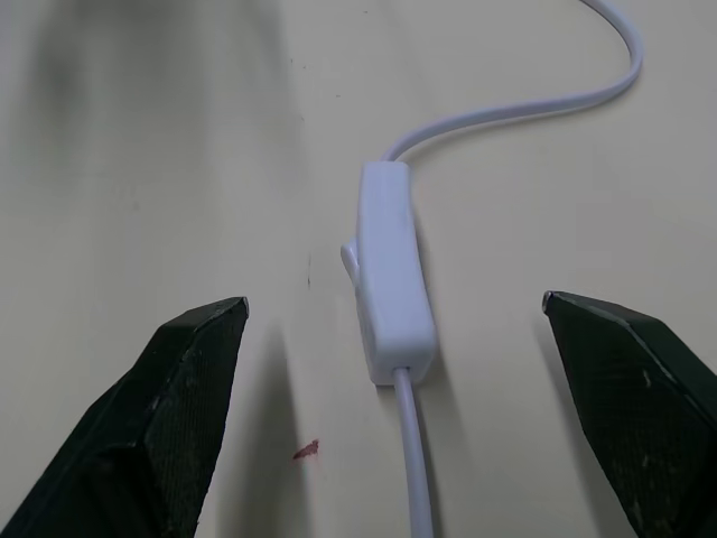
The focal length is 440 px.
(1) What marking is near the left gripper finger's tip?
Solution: There is a small reddish mark on the surface.
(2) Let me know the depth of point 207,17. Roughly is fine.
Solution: Around 0.20m.
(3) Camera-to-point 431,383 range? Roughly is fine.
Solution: About 0.12m.
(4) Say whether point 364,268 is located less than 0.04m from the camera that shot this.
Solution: No.
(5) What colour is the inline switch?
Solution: The inline switch is white.
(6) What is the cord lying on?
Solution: A pale, smooth, flat surface
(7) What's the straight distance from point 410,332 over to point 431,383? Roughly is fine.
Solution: Around 0.03m.
